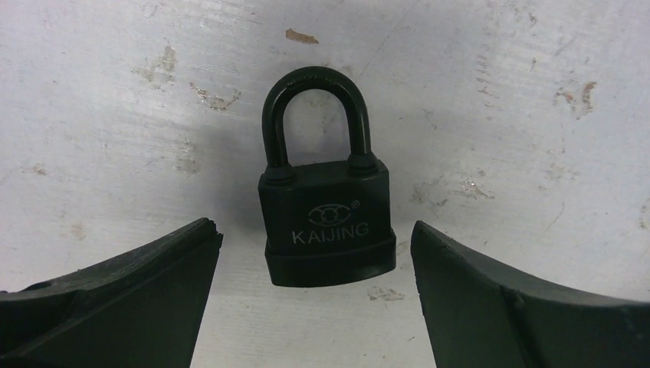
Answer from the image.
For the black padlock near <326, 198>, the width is 5.1 cm.
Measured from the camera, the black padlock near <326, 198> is 13.0 cm away.
